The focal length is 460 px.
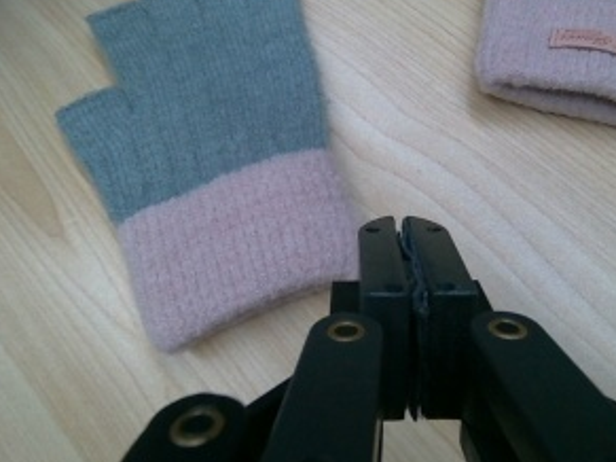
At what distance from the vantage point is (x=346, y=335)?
0.233 ft

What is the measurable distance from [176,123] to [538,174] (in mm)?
146

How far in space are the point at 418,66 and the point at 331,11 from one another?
0.049 metres

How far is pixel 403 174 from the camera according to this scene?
180 millimetres

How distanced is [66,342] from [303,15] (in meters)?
0.166

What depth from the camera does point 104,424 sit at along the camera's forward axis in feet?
0.552

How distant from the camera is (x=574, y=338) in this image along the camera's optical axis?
0.152 metres

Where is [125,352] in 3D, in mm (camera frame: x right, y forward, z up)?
(-65, 175, -44)

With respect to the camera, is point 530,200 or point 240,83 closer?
point 530,200

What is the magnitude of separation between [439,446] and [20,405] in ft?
0.481

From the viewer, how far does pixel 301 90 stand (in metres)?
0.187

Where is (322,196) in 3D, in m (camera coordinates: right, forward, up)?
(0.006, 0.169, 0.013)

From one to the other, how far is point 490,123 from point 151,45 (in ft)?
0.488

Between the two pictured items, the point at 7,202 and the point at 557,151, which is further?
the point at 7,202

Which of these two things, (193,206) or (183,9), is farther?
(183,9)

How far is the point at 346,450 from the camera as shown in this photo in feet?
0.161

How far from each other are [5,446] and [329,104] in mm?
171

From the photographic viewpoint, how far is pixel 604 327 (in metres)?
0.152

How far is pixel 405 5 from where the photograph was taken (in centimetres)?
20.4

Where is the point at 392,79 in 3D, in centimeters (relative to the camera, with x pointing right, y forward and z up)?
(3.7, 19.3, 6.5)

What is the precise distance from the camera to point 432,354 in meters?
0.074
